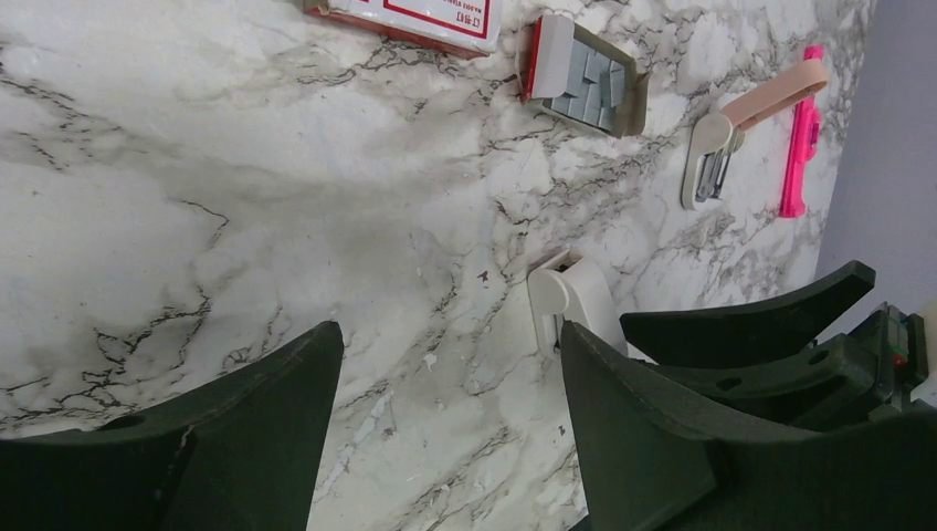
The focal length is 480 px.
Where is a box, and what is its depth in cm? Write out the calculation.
Location: (587, 83)
Opposite edges: (572, 121), (603, 39)
Span in the image = sqrt((603 - 572)**2 + (121 - 39)**2) = 88 px
Real span ~ 4.2 cm
Depth = focal length * real span / span in the image = 480 * 4.2 / 88 = 22.9 cm
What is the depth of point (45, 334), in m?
0.128
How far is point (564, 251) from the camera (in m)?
0.267
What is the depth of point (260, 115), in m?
0.151
